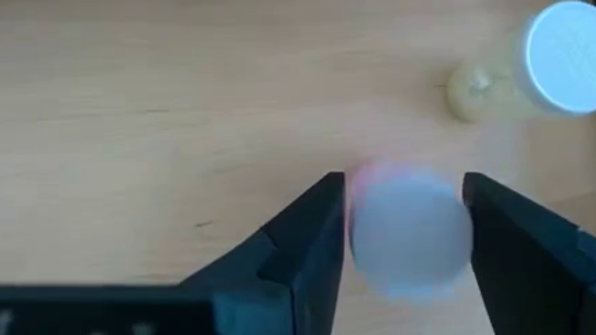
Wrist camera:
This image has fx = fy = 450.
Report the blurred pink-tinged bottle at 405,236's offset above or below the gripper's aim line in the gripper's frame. down: 0.1 cm
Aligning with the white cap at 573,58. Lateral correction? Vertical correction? right: 3.8 cm; up: 3.3 cm
